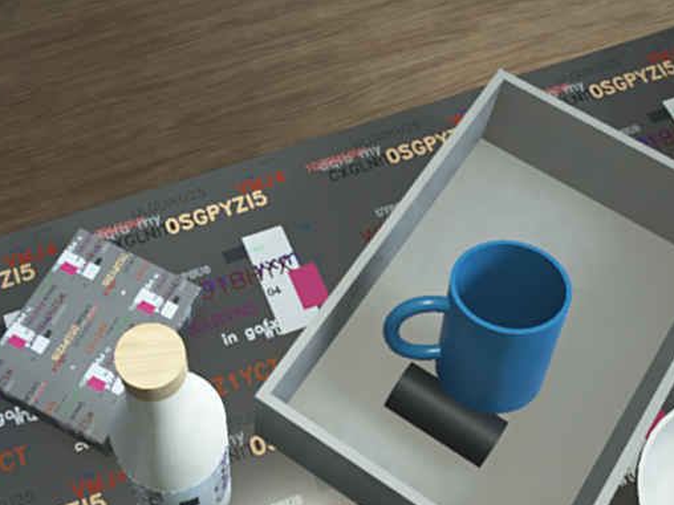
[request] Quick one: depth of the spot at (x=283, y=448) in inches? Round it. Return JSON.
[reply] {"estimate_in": 24}
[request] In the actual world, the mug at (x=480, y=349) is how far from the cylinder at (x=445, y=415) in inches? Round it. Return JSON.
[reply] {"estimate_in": 3}
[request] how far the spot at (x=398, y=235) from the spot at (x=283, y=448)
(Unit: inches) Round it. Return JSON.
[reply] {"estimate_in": 6}
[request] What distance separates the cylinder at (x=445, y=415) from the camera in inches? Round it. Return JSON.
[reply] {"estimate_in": 24}
